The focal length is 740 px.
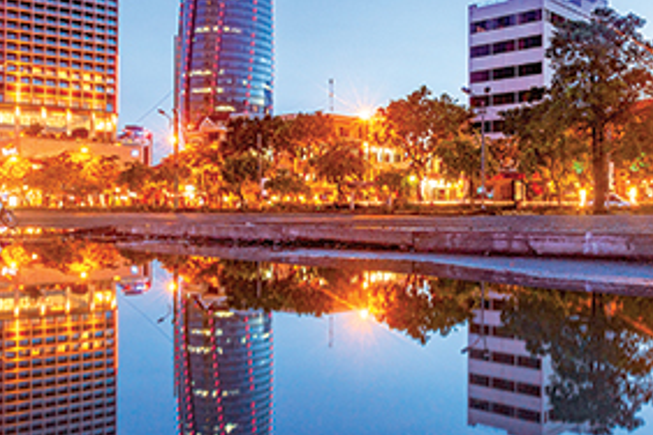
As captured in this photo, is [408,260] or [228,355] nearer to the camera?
[228,355]

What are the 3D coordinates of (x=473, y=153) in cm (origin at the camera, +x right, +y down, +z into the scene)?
(1145, -490, 5569)

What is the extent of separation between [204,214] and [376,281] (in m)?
48.0

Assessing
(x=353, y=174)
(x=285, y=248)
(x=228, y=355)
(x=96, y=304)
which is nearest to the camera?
(x=228, y=355)

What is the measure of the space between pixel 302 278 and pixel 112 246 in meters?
14.4

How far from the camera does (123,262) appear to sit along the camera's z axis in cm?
2007

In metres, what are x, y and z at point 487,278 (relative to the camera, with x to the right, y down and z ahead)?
(3.28, 1.24, 14.60)

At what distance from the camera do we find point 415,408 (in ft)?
18.3

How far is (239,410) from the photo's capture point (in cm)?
569

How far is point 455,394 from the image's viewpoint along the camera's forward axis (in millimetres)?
5921

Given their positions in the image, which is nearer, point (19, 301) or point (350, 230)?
point (19, 301)

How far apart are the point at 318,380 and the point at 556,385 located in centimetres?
206

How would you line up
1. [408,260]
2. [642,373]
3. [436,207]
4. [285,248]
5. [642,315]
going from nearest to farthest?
[642,373], [642,315], [408,260], [285,248], [436,207]

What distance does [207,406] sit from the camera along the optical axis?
5796mm

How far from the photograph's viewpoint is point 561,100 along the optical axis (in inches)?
1253

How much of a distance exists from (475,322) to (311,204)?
61.0 m

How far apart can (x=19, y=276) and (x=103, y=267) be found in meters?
2.82

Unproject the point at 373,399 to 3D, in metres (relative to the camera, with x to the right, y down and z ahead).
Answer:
(0.40, 1.45, 5.91)

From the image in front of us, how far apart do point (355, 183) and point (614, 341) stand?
63.9 meters

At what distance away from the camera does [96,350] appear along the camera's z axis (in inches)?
313

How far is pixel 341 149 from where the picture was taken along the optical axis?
228 feet

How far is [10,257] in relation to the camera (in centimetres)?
2113

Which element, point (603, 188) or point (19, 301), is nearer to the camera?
point (19, 301)
